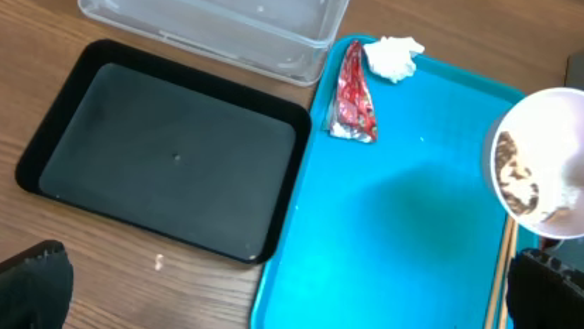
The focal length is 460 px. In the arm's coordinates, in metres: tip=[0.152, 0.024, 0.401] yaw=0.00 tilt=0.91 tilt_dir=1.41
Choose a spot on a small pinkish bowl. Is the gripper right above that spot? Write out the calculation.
Small pinkish bowl: pixel (562, 122)
Spot straight below the gripper: (204, 304)
Offset right in the picture ≈ 0.304 m
Offset up in the picture ≈ 0.156 m
Picture right, in the arm's axes = (cos(yaw), sin(yaw)) = (cos(0.00), sin(0.00)) = (1.000, 0.000)
Picture up, in the arm's axes = (-sin(yaw), cos(yaw)) = (0.000, 1.000)
Move = offset right × picture right + offset up × picture up = 0.304 × (1.000, 0.000) + 0.156 × (0.000, 1.000) = (0.304, 0.156) m
Goal = tip + move = (0.152, 0.024) + (0.304, 0.156) = (0.456, 0.180) m
Distance to move = √(0.304² + 0.156²) = 0.342 m
Lined up (within 0.02 m)? 0.342 ≥ 0.02, so no
